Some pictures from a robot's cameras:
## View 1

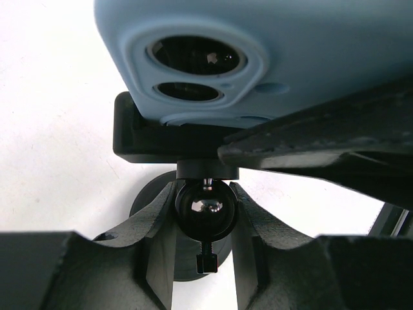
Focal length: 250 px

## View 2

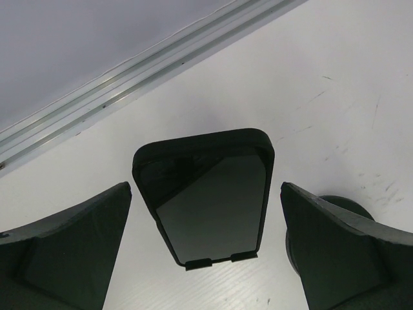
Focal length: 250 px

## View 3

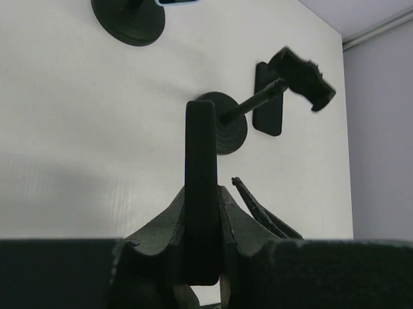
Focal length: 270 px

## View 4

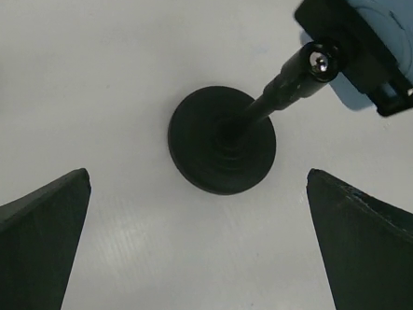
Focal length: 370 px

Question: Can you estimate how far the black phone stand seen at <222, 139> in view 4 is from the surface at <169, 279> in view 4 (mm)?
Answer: 136 mm

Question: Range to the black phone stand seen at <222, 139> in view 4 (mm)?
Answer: 359 mm

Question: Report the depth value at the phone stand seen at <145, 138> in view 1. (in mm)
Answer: 108 mm

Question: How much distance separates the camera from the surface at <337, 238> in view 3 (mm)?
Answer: 653 mm

